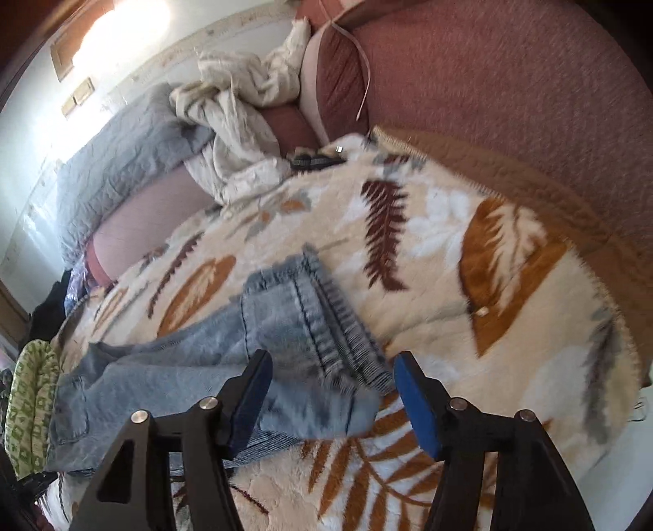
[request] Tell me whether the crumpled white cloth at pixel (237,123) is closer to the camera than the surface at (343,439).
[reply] no
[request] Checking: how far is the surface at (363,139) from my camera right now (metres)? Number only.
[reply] 0.455
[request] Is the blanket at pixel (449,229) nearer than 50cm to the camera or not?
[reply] yes
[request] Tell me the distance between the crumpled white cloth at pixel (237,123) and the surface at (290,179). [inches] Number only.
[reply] 7.6
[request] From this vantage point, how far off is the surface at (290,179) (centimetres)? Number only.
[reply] 46.1
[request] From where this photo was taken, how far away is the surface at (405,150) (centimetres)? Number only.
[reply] 37.1
